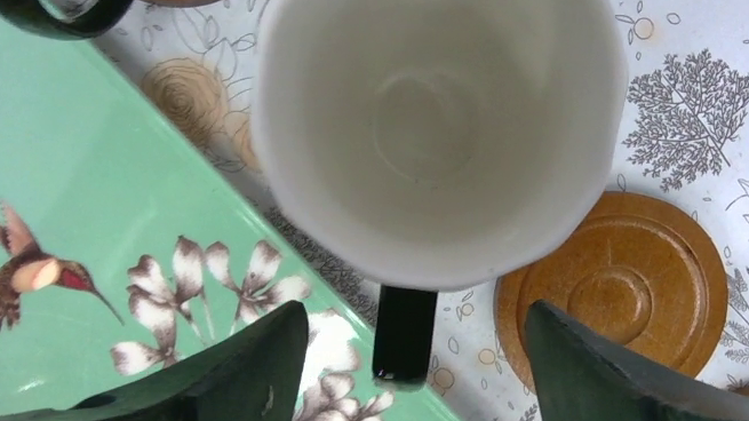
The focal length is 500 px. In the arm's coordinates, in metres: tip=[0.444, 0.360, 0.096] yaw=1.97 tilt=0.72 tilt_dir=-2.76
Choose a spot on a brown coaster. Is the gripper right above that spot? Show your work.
Brown coaster: pixel (634, 277)
Spot straight below the gripper: (415, 310)
Offset right in the image: about 0.103 m
Offset up in the image: about -0.008 m (measured parallel to the ground, though from here the point appears above the landing spot)
Image right, in the arm's axes = (cos(yaw), sin(yaw)) = (cos(1.97), sin(1.97)) = (-0.389, 0.921)
Image up, in the arm's axes = (-sin(yaw), cos(yaw)) = (-0.921, -0.389)
Move = offset right * image right + offset up * image up = 0.103 * (-0.389, 0.921) + (-0.008) * (-0.921, -0.389) = (-0.033, 0.098) m
New position = tip + move = (0.444, 0.360) + (-0.033, 0.098) = (0.411, 0.458) m
Length of the move = sqrt((-0.033)^2 + 0.098^2) = 0.103 m
Lined up (within 0.02 m)? 0.103 >= 0.02, so no
